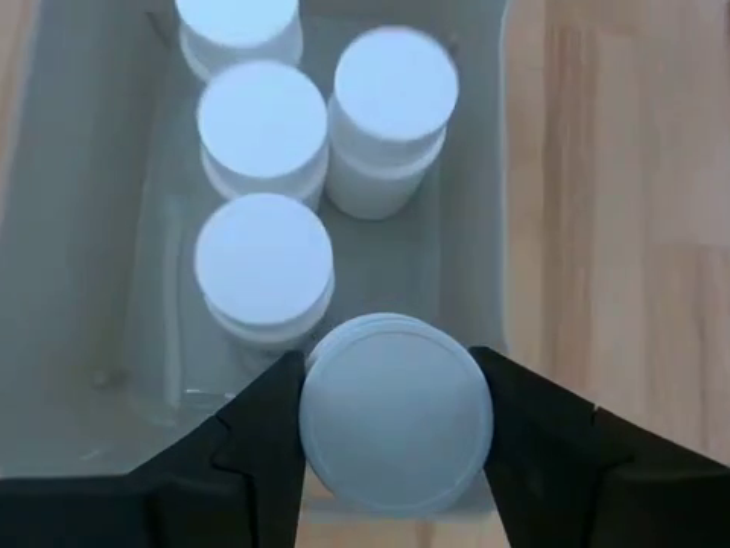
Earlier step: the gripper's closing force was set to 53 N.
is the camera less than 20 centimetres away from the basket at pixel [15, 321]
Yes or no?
Yes.
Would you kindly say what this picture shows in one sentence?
A black gripper holds a round-lidded white container over the edge of a grey bin that has more white bottles inside.
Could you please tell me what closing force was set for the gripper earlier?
It was 53 N.
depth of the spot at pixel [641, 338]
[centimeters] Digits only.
21.5
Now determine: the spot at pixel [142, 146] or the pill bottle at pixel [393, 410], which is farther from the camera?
spot at pixel [142, 146]
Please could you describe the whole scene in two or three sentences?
The view looks down on a grey plastic bin resting on a light wooden surface, with several white round-lidded bottles standing inside it. In the foreground, two black gripper fingers hold another similar container near the edge of the bin.
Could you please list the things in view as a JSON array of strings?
["white bottles with round lids", "grey plastic bin", "black gripper fingers", "light wooden surface"]
